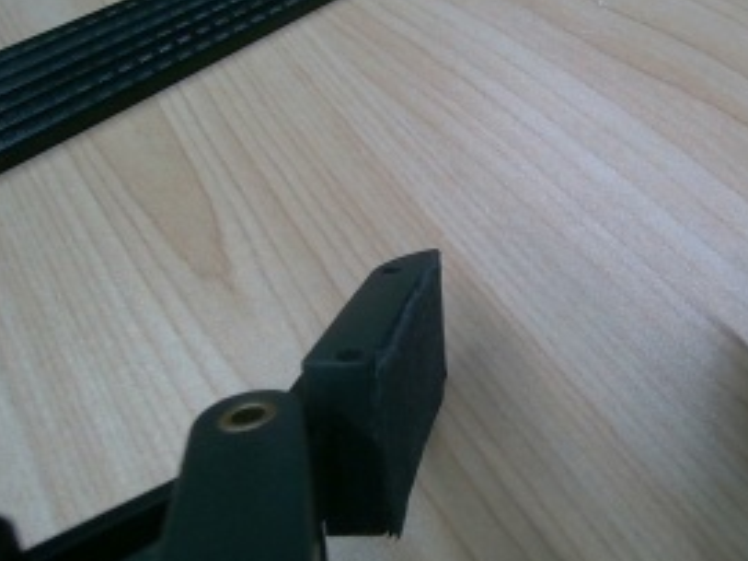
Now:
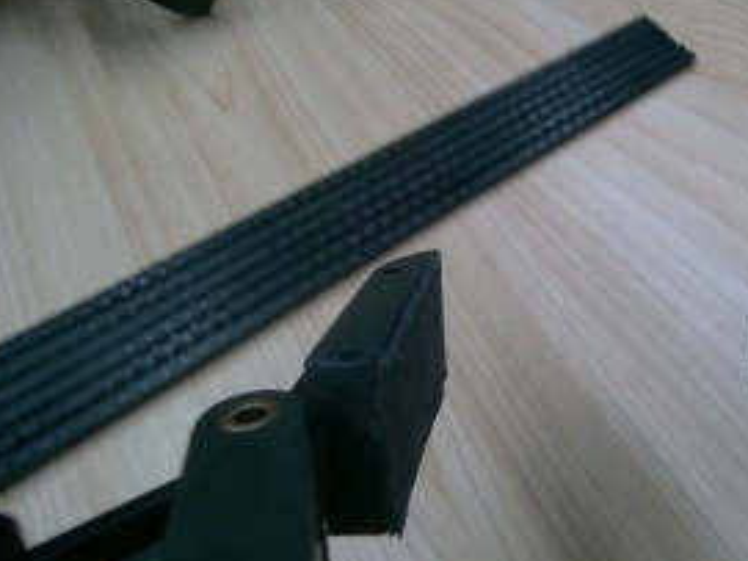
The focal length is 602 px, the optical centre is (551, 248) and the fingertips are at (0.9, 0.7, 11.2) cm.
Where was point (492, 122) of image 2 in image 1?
out of view
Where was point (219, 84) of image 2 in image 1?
out of view
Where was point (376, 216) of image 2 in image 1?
[173, 37]
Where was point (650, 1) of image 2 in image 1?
out of view
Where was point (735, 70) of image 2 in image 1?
out of view
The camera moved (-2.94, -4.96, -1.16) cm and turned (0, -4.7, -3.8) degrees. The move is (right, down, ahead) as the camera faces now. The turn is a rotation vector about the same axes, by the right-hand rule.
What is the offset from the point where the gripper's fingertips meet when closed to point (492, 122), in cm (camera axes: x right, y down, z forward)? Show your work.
Same point in image 1: out of view, so can't triangulate
Estimated depth ≈ 18.3 cm
Right of the camera = (x − centre x) × depth / focal length = (492 − 551) × 18.3 / 602 = -1.8 cm
Down from the camera = (y − centre y) × depth / focal length = (122 − 248) × 18.3 / 602 = -3.8 cm
Offset = (right, down, depth) − fingertips = (-1.8, -3.8, 18.3) − (0.9, 0.7, 11.2) = (-2.7, -4.5, 7.1) cm
Between the fingers? no
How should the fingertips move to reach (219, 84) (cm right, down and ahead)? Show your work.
Same point in image 1: out of view, so can't triangulate
Estimated depth ≈ 20.2 cm
Right of the camera = (x − centre x) × depth / focal length = (219 − 551) × 20.2 / 602 = -11.1 cm
Down from the camera = (y − centre y) × depth / focal length = (84 − 248) × 20.2 / 602 = -5.5 cm
Offset = (right, down, depth) − fingertips = (-11.1, -5.5, 20.2) − (0.9, 0.7, 11.2) = (-12.0, -6.2, 9.0) cm
Between the fingers? no
